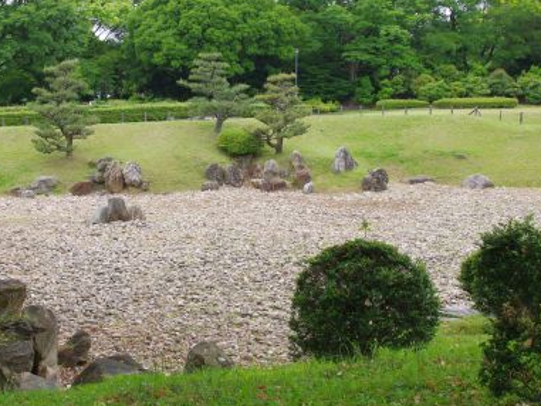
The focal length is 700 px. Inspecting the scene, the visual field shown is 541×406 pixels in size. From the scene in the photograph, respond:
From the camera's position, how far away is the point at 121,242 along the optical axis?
16.6m

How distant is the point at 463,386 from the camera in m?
5.78

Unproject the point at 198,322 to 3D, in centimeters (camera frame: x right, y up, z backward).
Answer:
(-112, -185, -1084)

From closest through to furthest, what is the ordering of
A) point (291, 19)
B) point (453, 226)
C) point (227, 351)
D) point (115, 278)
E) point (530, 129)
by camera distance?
point (227, 351), point (115, 278), point (453, 226), point (530, 129), point (291, 19)

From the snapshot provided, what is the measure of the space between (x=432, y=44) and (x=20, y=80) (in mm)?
25579

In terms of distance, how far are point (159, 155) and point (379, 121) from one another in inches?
422

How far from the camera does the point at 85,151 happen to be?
27601 mm

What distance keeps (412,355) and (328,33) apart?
39384 millimetres

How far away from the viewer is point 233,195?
23.6 metres

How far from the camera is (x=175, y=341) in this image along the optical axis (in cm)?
1017

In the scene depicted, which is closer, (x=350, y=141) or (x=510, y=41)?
(x=350, y=141)

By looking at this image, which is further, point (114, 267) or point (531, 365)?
point (114, 267)

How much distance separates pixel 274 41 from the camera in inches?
1598

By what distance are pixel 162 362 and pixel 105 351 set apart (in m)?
1.00

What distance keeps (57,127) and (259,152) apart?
7.99 m

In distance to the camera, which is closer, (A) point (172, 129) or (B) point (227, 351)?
(B) point (227, 351)

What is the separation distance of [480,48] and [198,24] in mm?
19346

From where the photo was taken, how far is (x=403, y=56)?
43.0m

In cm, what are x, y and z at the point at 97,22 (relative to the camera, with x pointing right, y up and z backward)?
(-1207, 1260, -4756)

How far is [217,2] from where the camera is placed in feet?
130

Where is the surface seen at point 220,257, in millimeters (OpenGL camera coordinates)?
(-1064, -1159, -14910)

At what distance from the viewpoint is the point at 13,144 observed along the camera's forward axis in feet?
91.1

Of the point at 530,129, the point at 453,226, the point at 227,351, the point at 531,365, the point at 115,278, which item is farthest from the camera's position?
the point at 530,129
